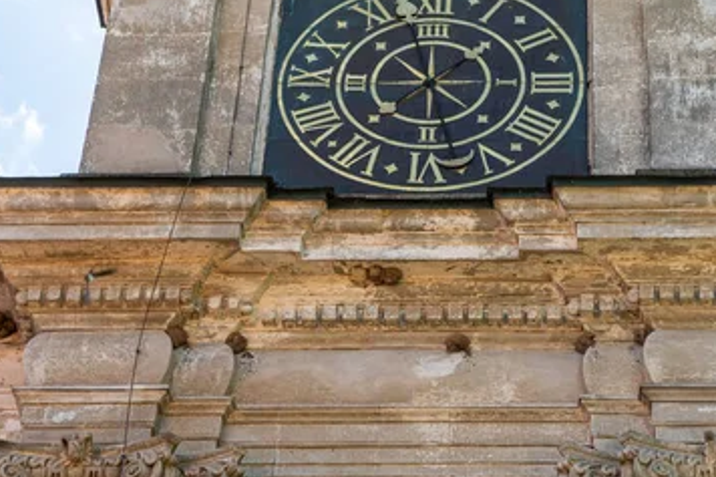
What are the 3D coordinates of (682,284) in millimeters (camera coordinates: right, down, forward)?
(1636, 233, 14431)

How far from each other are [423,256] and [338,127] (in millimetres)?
1530

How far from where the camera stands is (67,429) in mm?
14137

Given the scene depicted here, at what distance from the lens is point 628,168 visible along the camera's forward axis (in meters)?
15.4

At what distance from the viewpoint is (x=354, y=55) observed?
16.4m

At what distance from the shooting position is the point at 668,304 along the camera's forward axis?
47.1 ft

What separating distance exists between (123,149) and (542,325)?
2.64m

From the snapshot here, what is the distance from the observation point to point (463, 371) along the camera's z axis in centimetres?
1446

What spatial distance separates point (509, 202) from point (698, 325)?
1185 millimetres

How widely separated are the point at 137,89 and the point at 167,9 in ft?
2.35

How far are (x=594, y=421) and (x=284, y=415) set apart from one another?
1.54m

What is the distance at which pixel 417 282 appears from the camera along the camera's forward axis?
14706 millimetres

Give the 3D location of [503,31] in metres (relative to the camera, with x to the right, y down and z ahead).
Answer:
(0.84, -1.19, 16.43)

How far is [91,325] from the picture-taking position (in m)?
14.6

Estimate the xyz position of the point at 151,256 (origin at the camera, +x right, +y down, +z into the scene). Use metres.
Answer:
(-1.05, 0.09, 14.71)

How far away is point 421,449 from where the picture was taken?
14101 millimetres

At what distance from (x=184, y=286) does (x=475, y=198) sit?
64.3 inches

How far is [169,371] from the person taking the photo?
1440 cm
